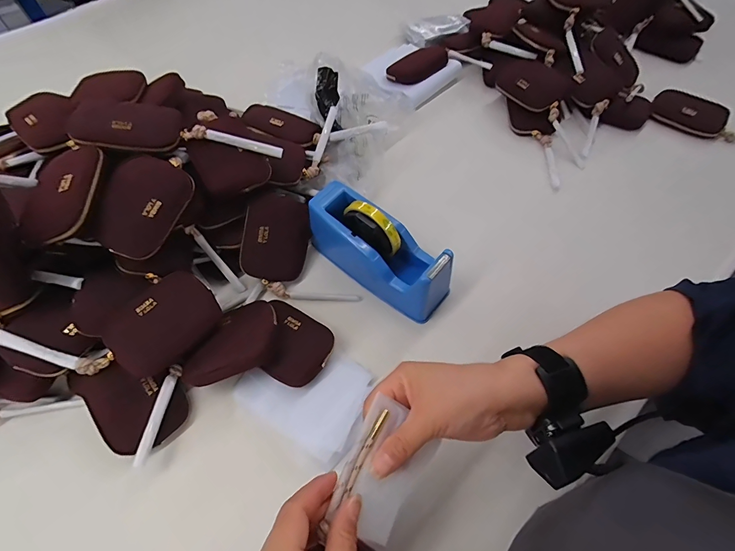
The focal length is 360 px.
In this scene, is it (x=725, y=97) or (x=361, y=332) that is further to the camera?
(x=725, y=97)

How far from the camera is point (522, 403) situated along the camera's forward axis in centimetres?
27.7

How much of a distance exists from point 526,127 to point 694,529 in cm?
61.7

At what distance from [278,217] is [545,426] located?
393 mm

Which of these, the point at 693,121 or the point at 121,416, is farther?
the point at 693,121

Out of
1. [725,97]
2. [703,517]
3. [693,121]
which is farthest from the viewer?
[725,97]

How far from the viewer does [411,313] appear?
0.477 m

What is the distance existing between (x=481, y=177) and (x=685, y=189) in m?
0.803

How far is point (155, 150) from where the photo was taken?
1.444ft

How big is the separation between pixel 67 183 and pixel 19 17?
2217mm

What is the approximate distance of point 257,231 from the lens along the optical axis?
48.6cm

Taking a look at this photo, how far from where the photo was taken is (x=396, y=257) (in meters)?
0.485

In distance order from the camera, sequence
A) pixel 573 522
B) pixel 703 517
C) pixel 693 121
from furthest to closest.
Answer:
1. pixel 693 121
2. pixel 573 522
3. pixel 703 517

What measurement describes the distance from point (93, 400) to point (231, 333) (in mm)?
160

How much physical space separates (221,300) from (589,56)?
75.8 centimetres

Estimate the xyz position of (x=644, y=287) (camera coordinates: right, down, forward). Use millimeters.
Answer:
(1094, 46, 1437)

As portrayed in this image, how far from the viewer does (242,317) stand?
1.417 ft

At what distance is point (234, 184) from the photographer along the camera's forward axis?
469mm

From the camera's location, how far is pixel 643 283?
1.425 metres

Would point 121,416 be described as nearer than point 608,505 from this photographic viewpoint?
No

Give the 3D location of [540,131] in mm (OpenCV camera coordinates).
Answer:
(304, -254, 641)

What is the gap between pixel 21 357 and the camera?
388mm

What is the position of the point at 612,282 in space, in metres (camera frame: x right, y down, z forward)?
(0.997, 0.027, 1.478)
